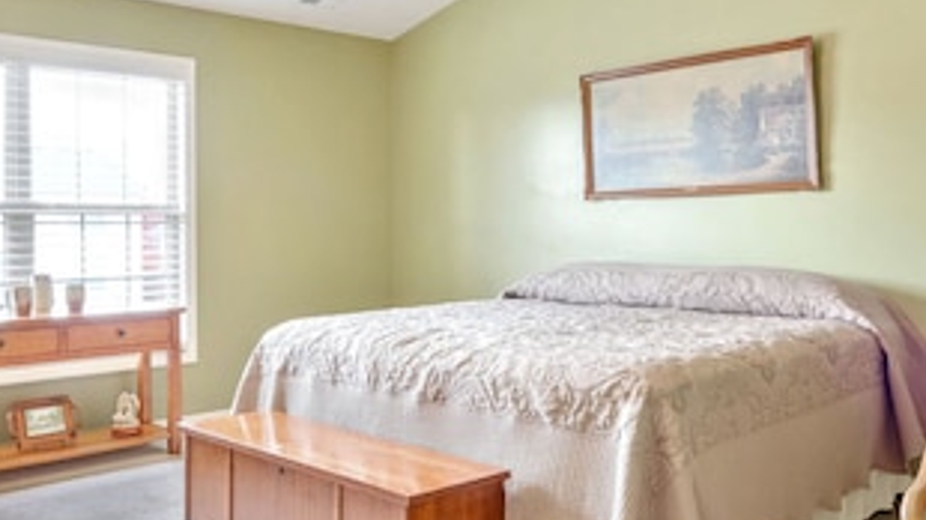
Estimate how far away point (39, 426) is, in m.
4.625
